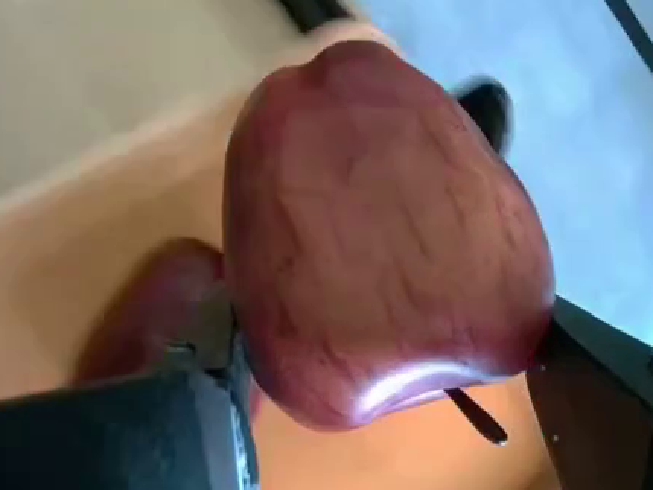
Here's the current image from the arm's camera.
The distance between the lens and the dark red round apple at pixel (x=387, y=235) is 0.077 metres.
The distance between the lens and the point at (x=341, y=457) is 0.243 metres.
The distance between the lens and the point at (x=602, y=2) is 1.371 metres.
